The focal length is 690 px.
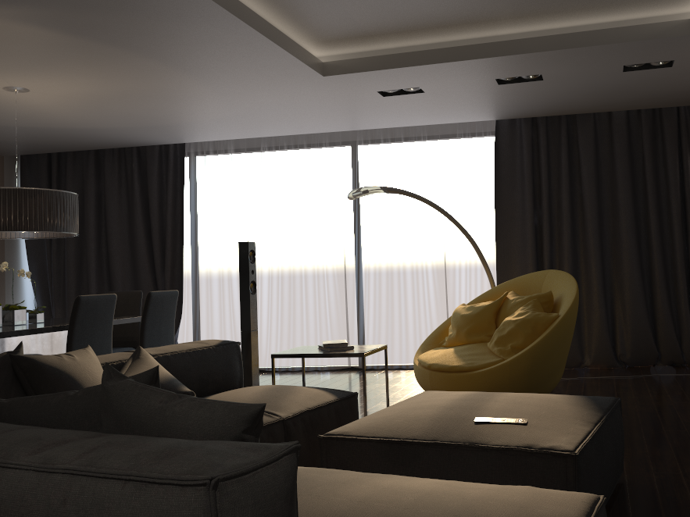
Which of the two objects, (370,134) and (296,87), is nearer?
(296,87)

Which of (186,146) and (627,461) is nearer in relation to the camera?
(627,461)

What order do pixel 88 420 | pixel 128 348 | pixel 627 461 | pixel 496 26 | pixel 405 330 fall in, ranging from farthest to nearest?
pixel 405 330 → pixel 128 348 → pixel 496 26 → pixel 627 461 → pixel 88 420

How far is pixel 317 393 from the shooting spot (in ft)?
12.0

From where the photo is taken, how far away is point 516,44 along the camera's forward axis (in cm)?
460

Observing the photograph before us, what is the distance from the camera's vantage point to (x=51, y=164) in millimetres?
8221

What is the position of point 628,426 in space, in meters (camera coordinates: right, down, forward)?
(1.78, 1.06, 4.17)

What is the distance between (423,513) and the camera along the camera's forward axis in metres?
1.72

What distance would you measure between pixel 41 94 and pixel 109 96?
469mm

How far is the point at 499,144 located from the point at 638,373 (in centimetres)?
259

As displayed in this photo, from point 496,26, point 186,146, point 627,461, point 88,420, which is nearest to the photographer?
point 88,420

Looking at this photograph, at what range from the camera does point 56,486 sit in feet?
4.69

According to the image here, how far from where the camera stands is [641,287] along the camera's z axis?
6.37 metres

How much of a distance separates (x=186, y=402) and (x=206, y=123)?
17.1 ft

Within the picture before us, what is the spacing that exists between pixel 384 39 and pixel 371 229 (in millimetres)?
2897

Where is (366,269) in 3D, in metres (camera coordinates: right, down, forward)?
(0.23, 0.11, 7.50)

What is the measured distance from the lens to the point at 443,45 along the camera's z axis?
491 cm

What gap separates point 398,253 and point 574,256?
74.2 inches

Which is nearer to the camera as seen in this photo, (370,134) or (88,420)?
(88,420)

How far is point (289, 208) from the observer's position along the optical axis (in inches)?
305

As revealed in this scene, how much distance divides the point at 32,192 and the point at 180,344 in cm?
191

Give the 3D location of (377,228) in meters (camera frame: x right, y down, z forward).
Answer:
(0.36, -0.32, 7.41)

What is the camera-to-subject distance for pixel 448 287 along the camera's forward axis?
23.7 feet
